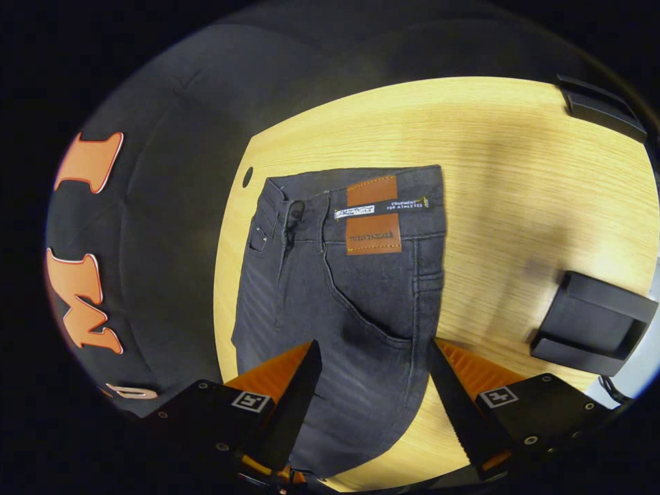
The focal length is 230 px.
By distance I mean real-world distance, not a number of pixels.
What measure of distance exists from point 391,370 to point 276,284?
18.8cm

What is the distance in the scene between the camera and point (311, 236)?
22.9 cm

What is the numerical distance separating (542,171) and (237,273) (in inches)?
19.52

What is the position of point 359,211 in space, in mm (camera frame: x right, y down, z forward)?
(25, -35, 182)

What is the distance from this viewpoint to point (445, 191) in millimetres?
134

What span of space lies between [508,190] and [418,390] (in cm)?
17.7

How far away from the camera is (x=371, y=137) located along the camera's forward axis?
0.19 metres

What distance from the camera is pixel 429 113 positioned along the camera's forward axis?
146mm

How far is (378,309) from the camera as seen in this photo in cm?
15.9

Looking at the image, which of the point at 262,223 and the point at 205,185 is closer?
the point at 262,223

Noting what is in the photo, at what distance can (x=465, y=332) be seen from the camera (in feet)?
0.37

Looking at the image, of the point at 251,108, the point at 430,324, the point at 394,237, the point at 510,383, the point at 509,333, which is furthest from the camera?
the point at 251,108

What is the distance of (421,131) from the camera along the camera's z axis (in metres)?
0.15

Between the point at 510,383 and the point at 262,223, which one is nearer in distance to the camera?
the point at 510,383

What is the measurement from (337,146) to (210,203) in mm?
484

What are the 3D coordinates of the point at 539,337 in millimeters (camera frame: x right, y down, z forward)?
(112, 57, 69)

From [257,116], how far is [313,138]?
42.9cm

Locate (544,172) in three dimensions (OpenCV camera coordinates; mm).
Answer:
(130, -57, 80)

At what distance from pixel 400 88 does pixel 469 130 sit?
11.7 centimetres

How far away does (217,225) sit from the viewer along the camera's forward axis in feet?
1.96

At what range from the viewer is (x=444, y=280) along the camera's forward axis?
0.424ft

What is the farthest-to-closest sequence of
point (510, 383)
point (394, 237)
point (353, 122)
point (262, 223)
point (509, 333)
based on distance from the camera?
1. point (262, 223)
2. point (353, 122)
3. point (394, 237)
4. point (509, 333)
5. point (510, 383)

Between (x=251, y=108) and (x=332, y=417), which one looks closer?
(x=332, y=417)
